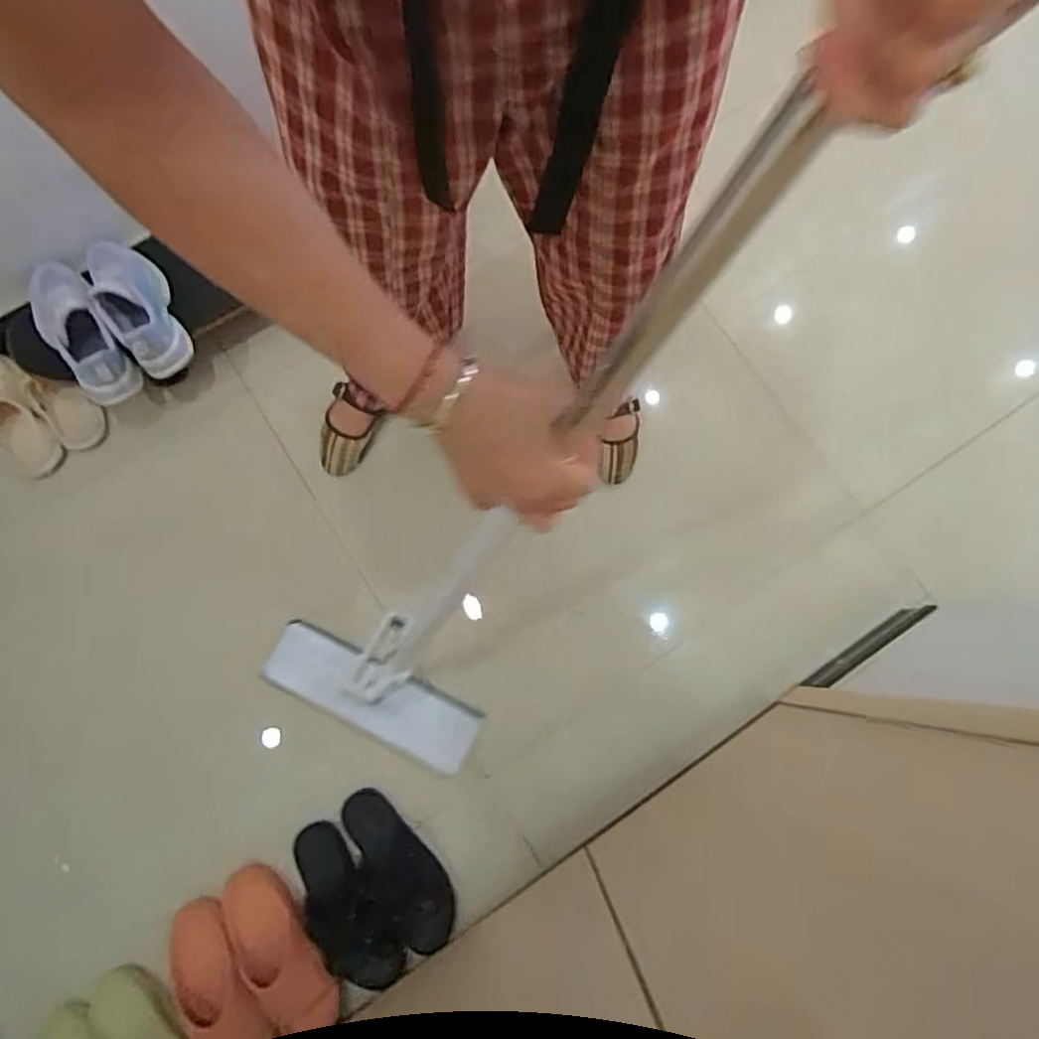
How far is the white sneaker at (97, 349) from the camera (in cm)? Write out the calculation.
Opposite edges: (39, 266), (119, 403)
Real size across the line of sight ≈ 24.6 cm
Size in the image = sqrt((119 - 39)^2 + (403 - 266)^2) = 159 px
Focal length ≈ 650 px
Distance from the camera = focal length * real size / size in the image = 650 * 24.6 / 159 = 100.6 cm
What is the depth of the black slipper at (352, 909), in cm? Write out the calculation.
Opposite edges: (298, 833), (386, 988)
Real size across the line of sight ≈ 26.1 cm
Size in the image = sqrt((386 - 298)^2 + (988 - 833)^2) = 178 px
Distance from the camera = focal length * real size / size in the image = 650 * 26.1 / 178 = 95.3 cm
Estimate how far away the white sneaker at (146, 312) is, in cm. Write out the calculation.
Opposite edges: (110, 242), (168, 382)
Real size across the line of sight ≈ 24.0 cm
Size in the image = sqrt((168 - 110)^2 + (382 - 242)^2) = 152 px
Distance from the camera = focal length * real size / size in the image = 650 * 24.0 / 152 = 102.6 cm
